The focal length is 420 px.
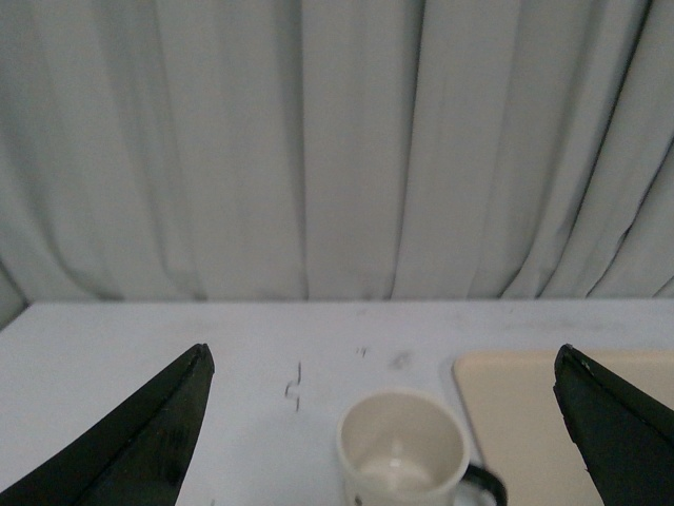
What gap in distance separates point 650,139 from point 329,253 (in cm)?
39.3

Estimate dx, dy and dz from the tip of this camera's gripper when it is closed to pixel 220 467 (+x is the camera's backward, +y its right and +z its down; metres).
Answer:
(-0.274, -0.113, 0.166)

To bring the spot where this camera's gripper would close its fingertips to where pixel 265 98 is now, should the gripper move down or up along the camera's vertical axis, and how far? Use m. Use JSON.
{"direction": "up", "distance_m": 0.190}

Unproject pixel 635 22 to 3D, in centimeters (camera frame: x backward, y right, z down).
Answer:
(-41.9, 30.0, -23.7)

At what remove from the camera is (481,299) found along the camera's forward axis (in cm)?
61.1

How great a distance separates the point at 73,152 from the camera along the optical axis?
1.528 feet

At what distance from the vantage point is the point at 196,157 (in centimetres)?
46.8

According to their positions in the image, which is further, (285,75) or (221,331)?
(221,331)

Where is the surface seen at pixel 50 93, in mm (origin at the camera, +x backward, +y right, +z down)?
(-435, -299, -173)

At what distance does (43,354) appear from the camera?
1.657 ft

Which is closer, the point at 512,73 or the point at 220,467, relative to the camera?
the point at 220,467

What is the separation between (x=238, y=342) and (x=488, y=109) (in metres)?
0.397

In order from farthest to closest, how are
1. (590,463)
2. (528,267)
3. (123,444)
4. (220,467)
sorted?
(528,267) > (220,467) > (590,463) > (123,444)

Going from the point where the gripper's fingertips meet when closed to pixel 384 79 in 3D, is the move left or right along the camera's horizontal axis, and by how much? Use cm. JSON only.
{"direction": "right", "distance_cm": 4.1}

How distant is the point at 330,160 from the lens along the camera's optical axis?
18.53 inches

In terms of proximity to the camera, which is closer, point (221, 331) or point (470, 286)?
point (221, 331)

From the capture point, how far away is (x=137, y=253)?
0.541 meters

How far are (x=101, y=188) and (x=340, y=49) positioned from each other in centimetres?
31.4

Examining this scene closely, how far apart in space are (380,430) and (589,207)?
0.382 metres

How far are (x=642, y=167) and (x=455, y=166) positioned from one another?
0.223 meters

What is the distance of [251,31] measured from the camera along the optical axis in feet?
1.340

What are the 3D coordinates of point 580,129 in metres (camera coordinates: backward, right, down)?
(-0.470, 0.276, -0.147)

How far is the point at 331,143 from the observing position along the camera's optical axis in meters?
0.460

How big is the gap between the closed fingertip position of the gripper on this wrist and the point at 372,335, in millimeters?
447

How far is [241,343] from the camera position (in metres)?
0.526

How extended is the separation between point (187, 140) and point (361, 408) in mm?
332

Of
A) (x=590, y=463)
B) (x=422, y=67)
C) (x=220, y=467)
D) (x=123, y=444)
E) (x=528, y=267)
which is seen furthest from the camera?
(x=528, y=267)
